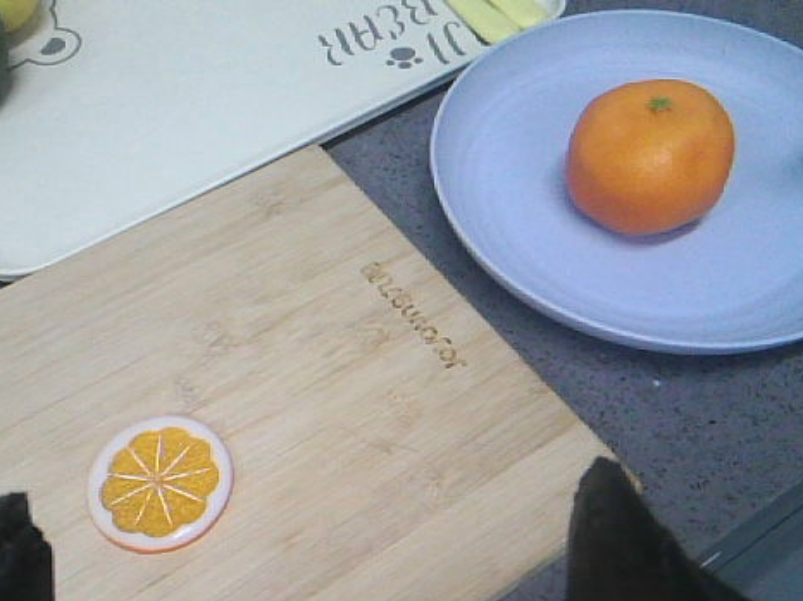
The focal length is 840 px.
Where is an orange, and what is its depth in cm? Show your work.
Pixel: (650, 145)
Edge pixels: (650, 80), (650, 233)
Apparent size = 233 − 80 = 153 px
Actual size ≈ 7.0 cm
Depth = focal length × actual size ÷ apparent size = 840 × 7.0 ÷ 153 = 38.4 cm
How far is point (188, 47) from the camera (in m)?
0.50
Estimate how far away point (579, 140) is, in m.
0.39
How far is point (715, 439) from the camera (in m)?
0.36
